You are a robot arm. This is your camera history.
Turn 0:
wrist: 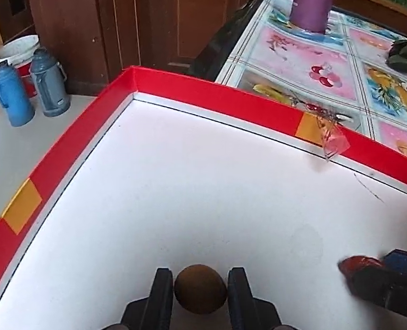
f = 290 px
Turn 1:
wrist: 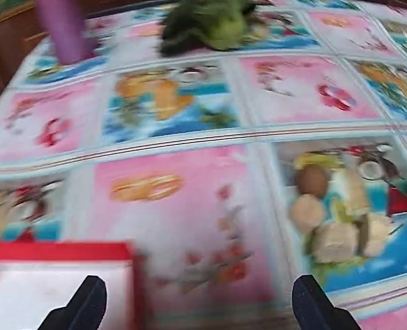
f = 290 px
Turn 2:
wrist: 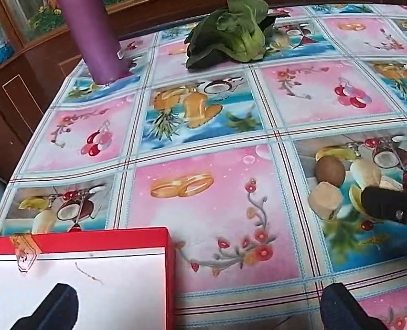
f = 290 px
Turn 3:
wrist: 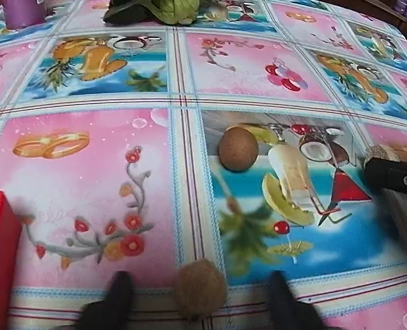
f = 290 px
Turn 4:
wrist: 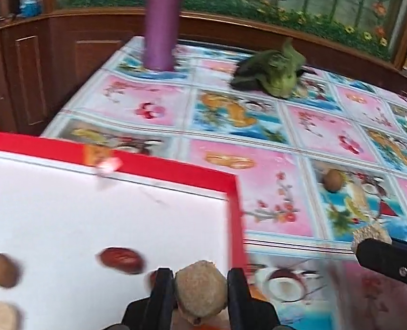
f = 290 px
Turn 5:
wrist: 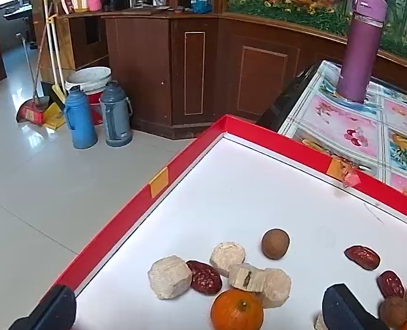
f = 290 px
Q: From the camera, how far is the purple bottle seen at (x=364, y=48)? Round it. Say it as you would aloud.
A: forty-five centimetres
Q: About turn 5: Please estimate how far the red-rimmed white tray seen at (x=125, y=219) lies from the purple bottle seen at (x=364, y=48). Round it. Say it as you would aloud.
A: fifty centimetres
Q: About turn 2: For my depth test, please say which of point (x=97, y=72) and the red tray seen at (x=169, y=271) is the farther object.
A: point (x=97, y=72)
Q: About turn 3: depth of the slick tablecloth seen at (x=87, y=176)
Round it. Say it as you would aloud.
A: sixteen centimetres
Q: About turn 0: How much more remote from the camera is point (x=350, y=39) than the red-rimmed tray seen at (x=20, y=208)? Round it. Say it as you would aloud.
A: twenty-nine centimetres
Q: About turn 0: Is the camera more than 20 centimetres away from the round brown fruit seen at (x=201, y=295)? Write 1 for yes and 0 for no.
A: 0
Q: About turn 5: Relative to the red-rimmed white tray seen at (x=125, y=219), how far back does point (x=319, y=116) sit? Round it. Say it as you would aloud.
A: twenty-two centimetres
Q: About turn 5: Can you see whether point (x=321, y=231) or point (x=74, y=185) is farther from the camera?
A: point (x=74, y=185)
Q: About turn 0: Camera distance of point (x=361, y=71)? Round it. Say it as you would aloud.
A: thirty-three centimetres
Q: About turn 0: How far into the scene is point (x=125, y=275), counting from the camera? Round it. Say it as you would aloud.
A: thirteen centimetres
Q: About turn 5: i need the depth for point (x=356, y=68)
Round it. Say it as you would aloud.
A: forty-eight centimetres
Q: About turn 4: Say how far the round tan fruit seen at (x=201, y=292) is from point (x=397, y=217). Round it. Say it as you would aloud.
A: thirty centimetres
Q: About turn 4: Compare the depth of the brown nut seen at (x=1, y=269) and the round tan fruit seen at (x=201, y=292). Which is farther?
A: the brown nut
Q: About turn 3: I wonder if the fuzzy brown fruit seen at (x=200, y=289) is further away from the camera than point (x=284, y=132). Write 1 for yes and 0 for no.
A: 0
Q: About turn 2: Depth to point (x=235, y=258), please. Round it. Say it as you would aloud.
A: nineteen centimetres
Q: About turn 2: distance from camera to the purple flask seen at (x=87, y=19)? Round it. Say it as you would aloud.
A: thirty-six centimetres
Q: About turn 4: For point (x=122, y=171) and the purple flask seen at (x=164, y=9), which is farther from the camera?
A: the purple flask seen at (x=164, y=9)
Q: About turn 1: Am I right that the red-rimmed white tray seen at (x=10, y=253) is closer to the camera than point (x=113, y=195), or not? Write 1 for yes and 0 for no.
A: 1
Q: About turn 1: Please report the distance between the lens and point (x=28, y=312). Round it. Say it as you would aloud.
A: fifteen centimetres
